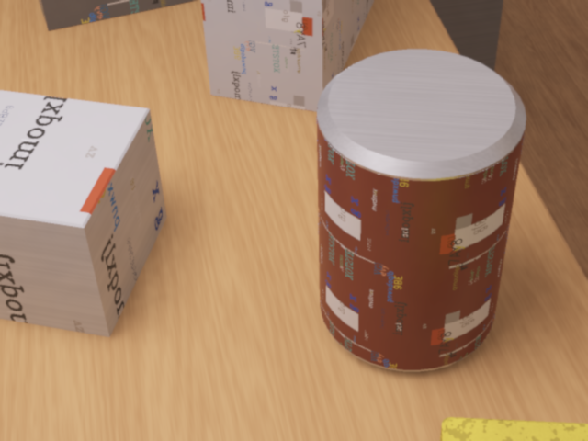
How distant is the point at (47,37) from the can near (414,205) (mm)? 331
How distant is the point at (367,104) from the point at (248,46) (mm)? 175
How distant is the point at (323,170) from the point at (462,31) (mm)? 1546
How distant is the point at (393,214) from the point at (225,194) (mm)? 159
